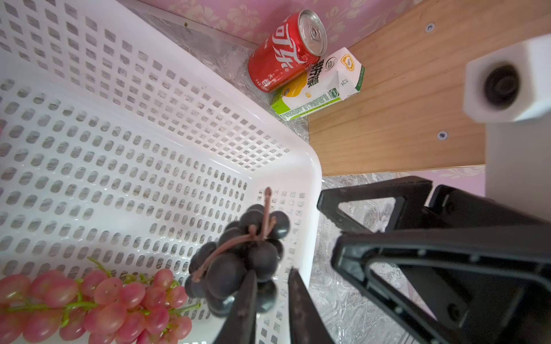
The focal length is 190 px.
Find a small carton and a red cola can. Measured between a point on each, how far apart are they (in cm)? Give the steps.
Small carton: pixel (330, 81), depth ~ 25.3 cm
Red cola can: pixel (291, 50), depth ~ 24.4 cm
Offset in the image plane ~ 6.1 cm
Depth offset = 25.3 - 24.4 = 0.9 cm
Distance = sqrt(offset in the image plane**2 + depth offset**2) = sqrt(6.1**2 + 0.9**2) = 6.2 cm
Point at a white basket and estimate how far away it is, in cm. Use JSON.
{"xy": [142, 153], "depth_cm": 21.6}
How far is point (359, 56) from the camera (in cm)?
31.1
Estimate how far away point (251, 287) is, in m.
0.08
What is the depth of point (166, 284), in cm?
19.6
